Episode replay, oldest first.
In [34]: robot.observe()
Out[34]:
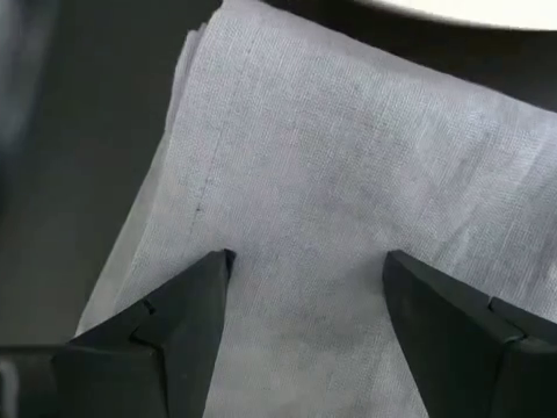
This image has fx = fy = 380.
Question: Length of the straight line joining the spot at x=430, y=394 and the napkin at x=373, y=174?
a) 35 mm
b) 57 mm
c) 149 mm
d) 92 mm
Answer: b

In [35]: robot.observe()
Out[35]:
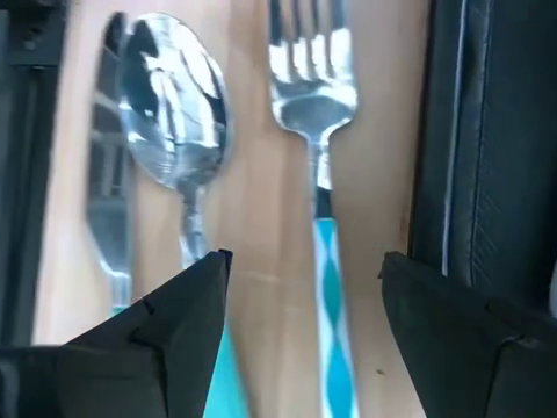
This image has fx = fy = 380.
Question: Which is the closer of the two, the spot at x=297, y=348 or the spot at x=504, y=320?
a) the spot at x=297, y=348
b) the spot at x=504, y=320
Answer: b

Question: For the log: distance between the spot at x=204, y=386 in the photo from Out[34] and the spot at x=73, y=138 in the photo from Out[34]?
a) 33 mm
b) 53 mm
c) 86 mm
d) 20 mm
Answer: c

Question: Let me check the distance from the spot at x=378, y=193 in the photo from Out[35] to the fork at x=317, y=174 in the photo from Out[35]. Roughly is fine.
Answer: 22 mm

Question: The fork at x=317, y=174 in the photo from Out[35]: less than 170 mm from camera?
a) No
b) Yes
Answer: b

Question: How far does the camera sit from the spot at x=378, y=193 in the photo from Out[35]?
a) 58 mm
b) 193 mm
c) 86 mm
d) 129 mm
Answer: d

